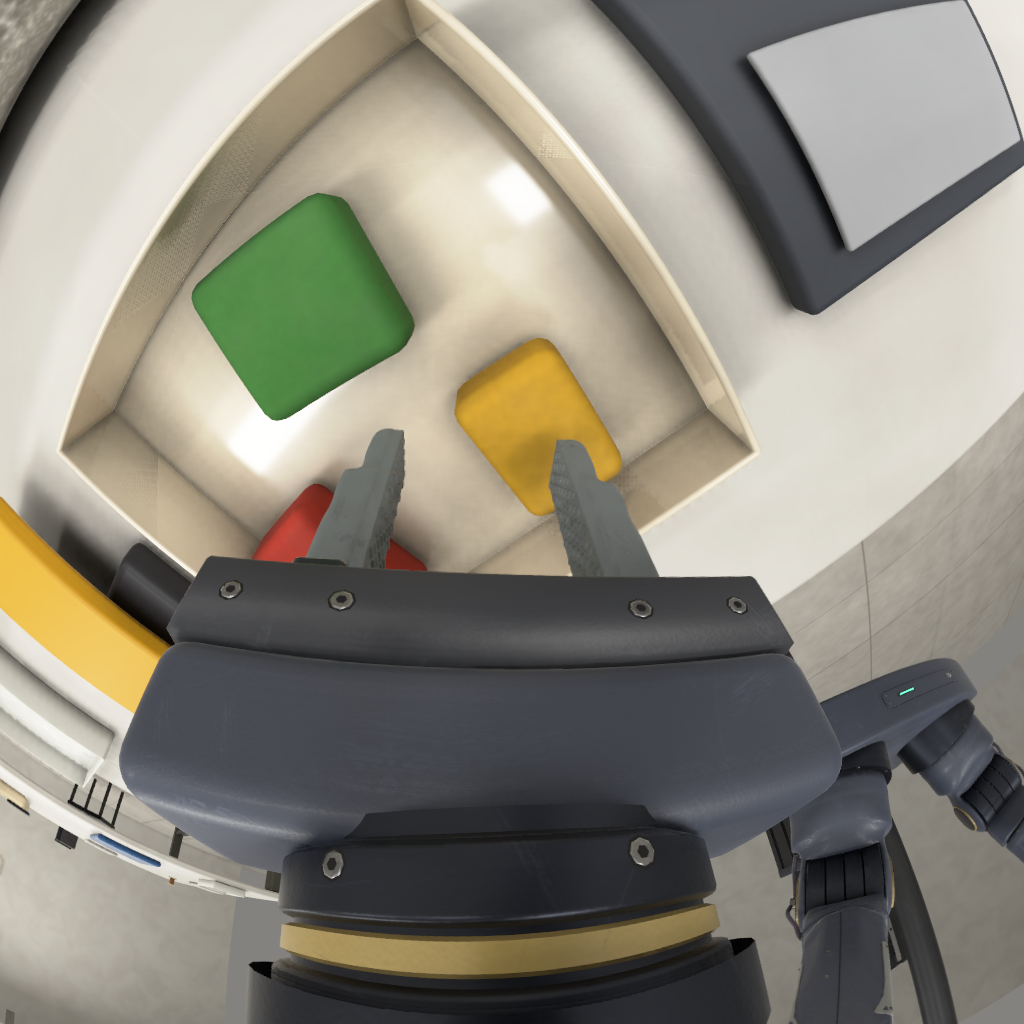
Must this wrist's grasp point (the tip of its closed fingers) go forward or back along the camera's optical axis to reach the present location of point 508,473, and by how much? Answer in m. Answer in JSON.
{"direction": "forward", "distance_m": 0.027}

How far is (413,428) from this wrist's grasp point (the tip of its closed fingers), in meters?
0.062

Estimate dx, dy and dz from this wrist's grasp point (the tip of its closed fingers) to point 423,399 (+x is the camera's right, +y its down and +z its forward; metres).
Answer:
(-0.029, -0.032, 0.039)

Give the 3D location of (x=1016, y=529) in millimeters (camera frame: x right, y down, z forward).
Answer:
(3206, 111, 1566)

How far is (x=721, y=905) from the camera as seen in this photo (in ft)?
14.176

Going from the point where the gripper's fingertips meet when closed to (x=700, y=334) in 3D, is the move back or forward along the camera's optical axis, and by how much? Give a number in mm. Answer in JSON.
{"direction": "back", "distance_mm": 20}

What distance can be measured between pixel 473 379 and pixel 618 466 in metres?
0.073

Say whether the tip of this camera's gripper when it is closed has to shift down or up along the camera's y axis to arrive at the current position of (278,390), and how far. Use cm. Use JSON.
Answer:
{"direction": "up", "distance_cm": 2.8}

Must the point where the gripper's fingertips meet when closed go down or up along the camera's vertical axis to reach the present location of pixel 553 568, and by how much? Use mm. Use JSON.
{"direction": "down", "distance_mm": 47}

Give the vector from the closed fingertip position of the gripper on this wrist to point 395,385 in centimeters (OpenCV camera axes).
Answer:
(-4.1, -3.8, 3.4)

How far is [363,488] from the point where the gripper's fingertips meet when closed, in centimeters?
5.4

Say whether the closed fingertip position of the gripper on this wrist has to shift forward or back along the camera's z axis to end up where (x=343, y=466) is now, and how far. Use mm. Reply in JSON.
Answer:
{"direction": "forward", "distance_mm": 55}

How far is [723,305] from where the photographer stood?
0.613 ft

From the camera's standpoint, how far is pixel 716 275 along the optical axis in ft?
0.584

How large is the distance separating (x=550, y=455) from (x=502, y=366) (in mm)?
41

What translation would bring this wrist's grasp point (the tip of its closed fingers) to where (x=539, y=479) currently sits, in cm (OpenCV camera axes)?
(2.4, 0.6, 2.9)

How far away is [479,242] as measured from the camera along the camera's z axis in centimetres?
16.3

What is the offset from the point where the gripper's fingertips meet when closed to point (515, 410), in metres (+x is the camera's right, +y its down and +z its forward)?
(0.013, -0.020, 0.010)

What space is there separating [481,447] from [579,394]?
45mm

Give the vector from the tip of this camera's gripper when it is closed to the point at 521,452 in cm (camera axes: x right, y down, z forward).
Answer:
(1.6, -0.5, 2.1)
